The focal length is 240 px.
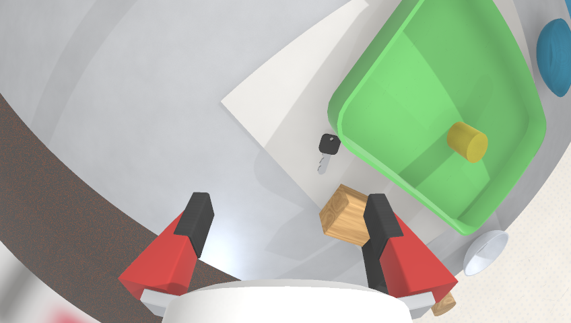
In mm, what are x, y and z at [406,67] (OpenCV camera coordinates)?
(116, -90, 193)

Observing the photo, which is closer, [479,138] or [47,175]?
[479,138]

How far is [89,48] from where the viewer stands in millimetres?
169

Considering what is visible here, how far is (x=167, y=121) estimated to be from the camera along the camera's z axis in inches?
8.41

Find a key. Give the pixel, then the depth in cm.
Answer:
[327, 150], 22.9 cm

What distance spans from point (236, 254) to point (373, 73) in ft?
0.904

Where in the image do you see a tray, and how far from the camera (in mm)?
(435, 94), 205 mm

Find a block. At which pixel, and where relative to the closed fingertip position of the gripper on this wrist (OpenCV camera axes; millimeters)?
[345, 216], offset (58, 31, 102)

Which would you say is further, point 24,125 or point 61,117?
point 24,125

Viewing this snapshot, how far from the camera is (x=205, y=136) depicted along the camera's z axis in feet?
0.731

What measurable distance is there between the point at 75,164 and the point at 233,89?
247 millimetres

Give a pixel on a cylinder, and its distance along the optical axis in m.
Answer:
(467, 141), 0.193 m

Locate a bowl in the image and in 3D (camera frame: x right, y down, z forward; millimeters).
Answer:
[485, 252], at (416, 189, 339)

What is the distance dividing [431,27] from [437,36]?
1.2 cm

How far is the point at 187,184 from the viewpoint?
0.247 m

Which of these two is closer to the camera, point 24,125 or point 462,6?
point 462,6

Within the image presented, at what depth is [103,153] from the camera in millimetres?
224

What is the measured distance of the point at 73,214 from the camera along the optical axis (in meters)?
1.277

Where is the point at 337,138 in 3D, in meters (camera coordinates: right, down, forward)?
(0.050, -0.022, 0.224)

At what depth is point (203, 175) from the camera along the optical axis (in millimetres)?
242

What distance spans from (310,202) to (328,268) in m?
0.132

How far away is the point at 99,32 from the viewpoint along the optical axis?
16.4 cm
